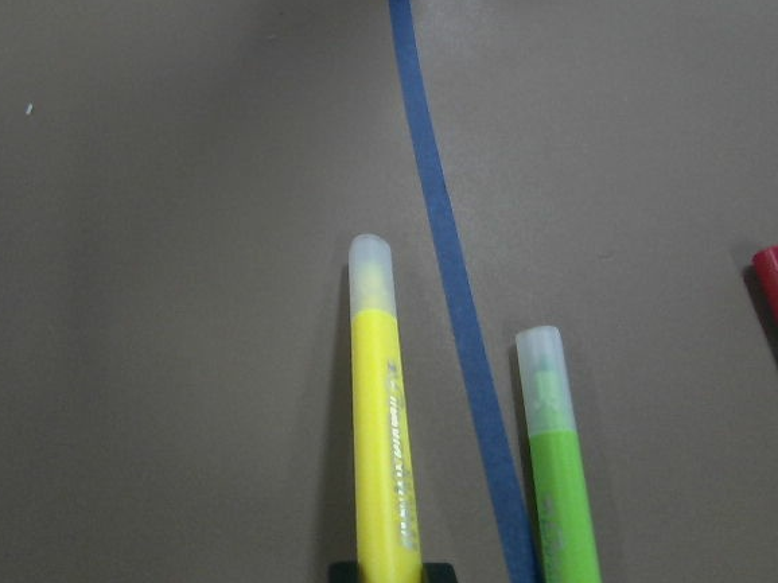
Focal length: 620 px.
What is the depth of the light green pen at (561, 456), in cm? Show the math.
Actual span ≈ 1.5 cm
Endpoints: (532, 461), (580, 454)
Apparent span = √((580 - 532)² + (461 - 454)²) = 49 px
Depth = focal length × actual span / apparent span = 620 × 1.5 / 49 = 19.0 cm
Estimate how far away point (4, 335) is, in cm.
21.3
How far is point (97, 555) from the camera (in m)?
0.18
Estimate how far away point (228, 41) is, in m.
0.28
